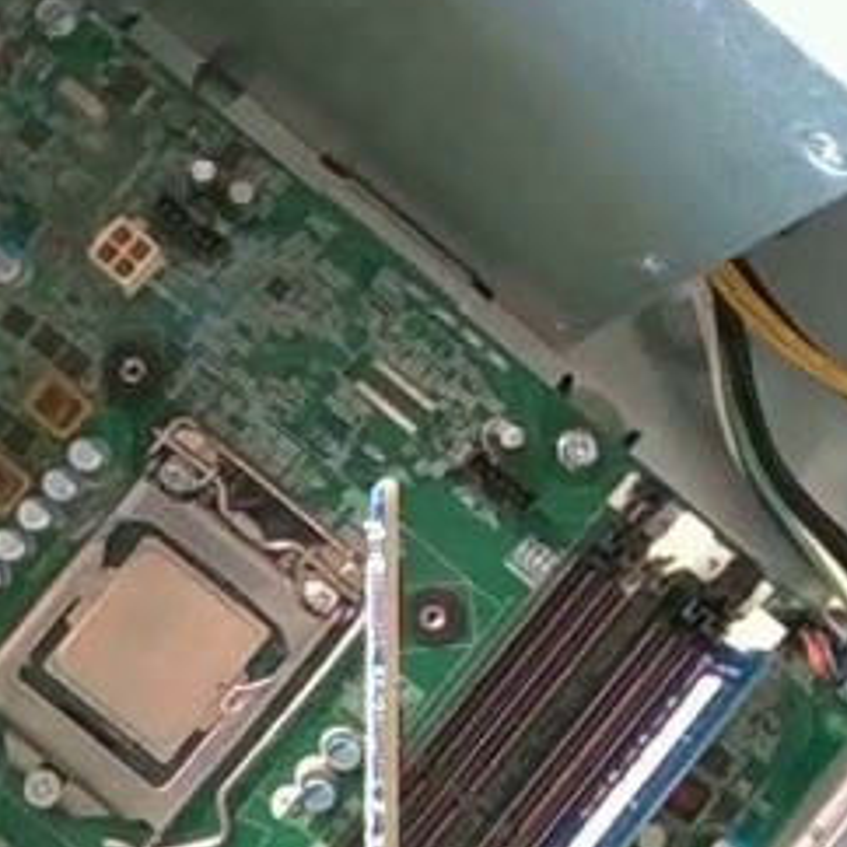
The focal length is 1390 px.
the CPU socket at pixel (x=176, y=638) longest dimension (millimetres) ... 67
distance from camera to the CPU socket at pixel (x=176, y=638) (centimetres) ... 26.3
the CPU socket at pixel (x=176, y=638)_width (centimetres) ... 4.7
